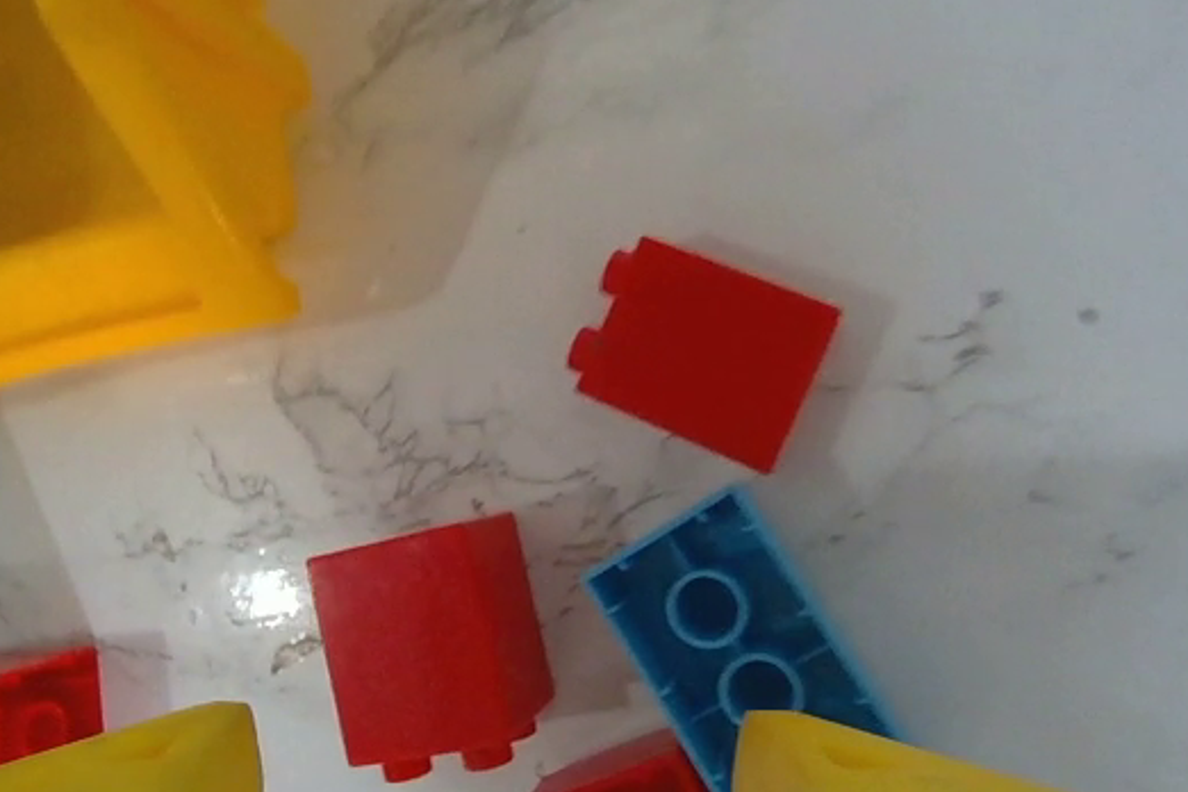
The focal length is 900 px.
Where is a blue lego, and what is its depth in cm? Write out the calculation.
Location: (733, 640)
Edge pixels: (661, 702), (818, 610)
Apparent span = √((818 − 661)² + (702 − 610)²) = 182 px
Actual span ≈ 3.0 cm
Depth = focal length × actual span / apparent span = 900 × 3.0 / 182 = 14.8 cm
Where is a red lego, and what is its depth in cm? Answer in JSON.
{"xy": [426, 640], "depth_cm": 15.6}
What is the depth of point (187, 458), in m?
0.210
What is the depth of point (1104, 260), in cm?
15.4
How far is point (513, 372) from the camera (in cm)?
18.6
